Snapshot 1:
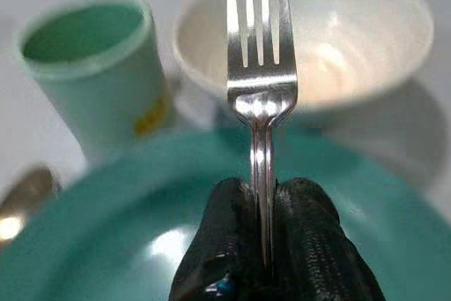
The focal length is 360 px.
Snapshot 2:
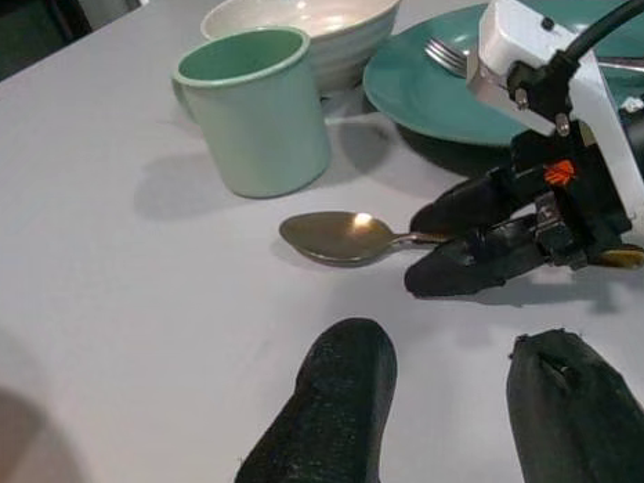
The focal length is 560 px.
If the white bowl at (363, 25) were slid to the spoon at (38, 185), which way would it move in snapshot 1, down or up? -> down
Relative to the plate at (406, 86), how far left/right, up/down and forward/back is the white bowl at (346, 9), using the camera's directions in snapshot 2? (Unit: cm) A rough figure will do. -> left: 5 centimetres, then up: 10 centimetres, then forward: 8 centimetres
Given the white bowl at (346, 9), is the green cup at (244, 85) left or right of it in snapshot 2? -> left
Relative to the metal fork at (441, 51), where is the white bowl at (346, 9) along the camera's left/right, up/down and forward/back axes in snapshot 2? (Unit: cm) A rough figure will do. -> left: 8 centimetres, then up: 6 centimetres, then forward: 5 centimetres
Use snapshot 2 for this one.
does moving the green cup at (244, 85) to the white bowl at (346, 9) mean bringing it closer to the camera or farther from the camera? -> farther
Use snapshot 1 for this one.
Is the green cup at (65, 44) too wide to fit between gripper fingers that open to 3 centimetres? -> yes
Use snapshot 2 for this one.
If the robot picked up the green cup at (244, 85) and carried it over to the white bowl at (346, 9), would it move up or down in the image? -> up
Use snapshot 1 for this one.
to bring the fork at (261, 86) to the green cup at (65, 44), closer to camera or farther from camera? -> farther
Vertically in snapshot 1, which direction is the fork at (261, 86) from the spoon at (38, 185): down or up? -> up
